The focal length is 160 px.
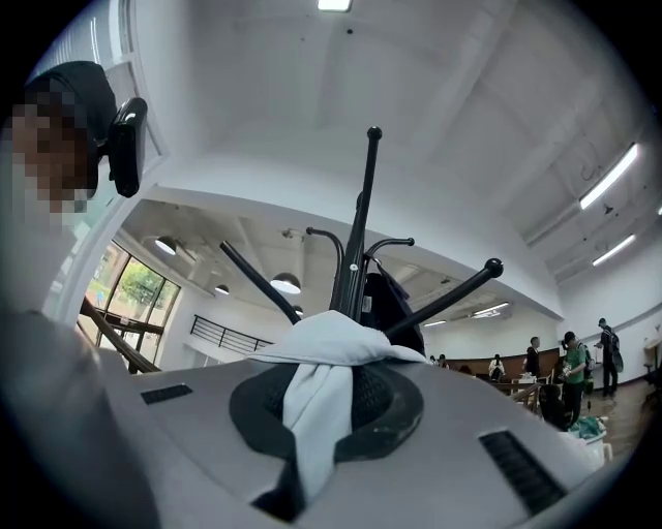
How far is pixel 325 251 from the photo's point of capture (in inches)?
162.55

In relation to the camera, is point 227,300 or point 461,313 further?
point 227,300

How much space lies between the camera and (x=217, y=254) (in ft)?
14.010

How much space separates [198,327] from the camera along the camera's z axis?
4625 mm

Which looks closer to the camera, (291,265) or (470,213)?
(470,213)

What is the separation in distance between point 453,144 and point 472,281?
98.53 inches

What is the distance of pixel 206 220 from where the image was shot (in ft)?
10.610

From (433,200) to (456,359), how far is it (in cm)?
615.3

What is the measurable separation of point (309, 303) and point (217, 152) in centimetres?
518.8

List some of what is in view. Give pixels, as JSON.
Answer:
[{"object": "grey cloth", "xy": [311, 413]}]

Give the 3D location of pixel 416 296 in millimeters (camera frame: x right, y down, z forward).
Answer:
(2637, 944, 4546)

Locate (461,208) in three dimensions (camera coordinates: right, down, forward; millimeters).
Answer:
(1579, -709, 1529)

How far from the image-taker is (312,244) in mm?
3912

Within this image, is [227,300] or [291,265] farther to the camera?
[227,300]

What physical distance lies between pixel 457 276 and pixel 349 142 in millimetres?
1936

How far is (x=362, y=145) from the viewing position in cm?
167.5

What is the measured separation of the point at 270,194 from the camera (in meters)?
0.994

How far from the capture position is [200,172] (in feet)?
3.341
